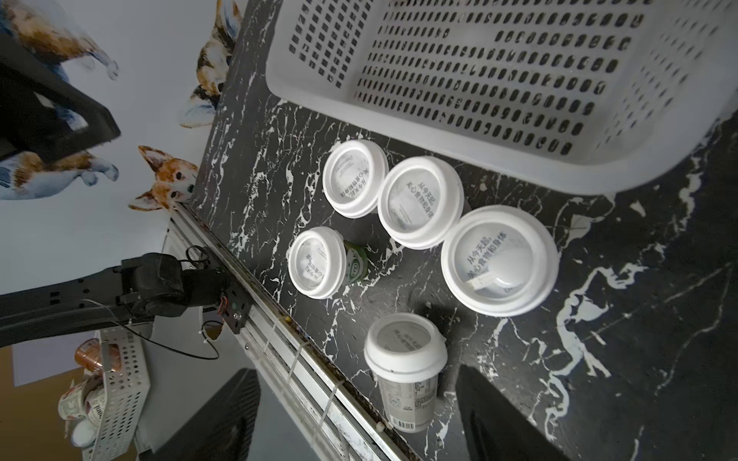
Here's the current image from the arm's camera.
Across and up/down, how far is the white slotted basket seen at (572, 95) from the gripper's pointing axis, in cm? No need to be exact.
right 18 cm / up 9 cm
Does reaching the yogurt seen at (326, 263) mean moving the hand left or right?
left
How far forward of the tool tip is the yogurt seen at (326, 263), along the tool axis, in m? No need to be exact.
~0.15 m
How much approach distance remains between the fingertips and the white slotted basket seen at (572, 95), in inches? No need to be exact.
~7 in
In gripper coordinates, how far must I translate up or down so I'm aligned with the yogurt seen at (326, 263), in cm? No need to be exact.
down 5 cm
